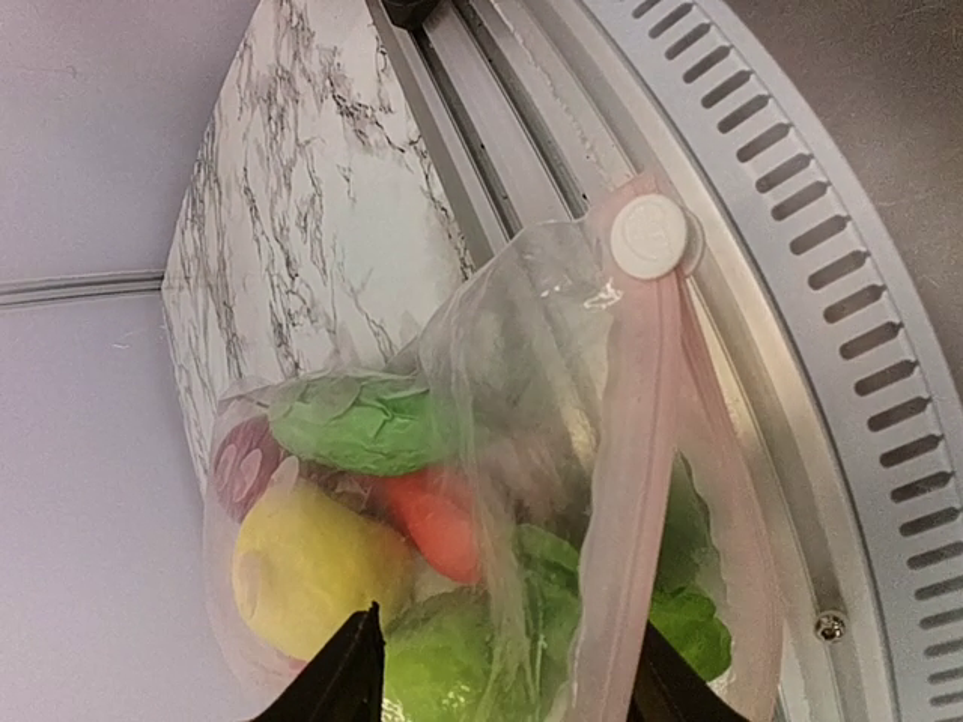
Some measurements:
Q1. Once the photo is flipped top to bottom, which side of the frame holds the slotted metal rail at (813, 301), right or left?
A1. right

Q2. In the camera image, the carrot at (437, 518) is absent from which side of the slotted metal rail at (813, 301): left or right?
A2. right

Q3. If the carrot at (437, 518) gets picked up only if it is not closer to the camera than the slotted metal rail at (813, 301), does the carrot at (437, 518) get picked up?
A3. yes

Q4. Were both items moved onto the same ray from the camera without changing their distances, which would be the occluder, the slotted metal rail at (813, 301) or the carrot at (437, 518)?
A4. the slotted metal rail

